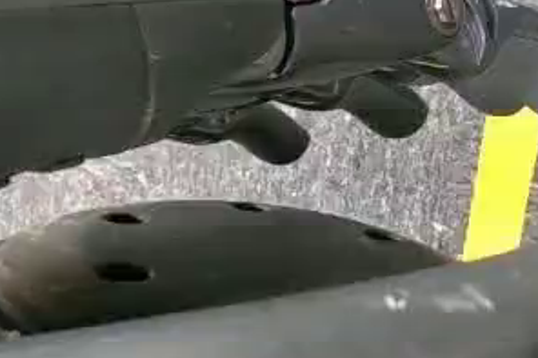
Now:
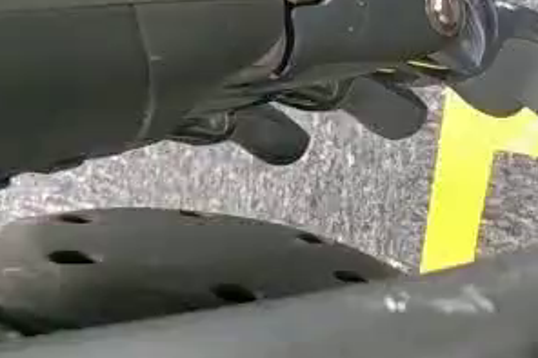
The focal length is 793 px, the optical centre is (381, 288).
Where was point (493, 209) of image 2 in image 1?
out of view
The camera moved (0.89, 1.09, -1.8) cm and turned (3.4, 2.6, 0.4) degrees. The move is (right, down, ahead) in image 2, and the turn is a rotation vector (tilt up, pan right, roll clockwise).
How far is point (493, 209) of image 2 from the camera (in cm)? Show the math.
In image 1: out of view, so can't triangulate
Depth ≈ 74.4 cm
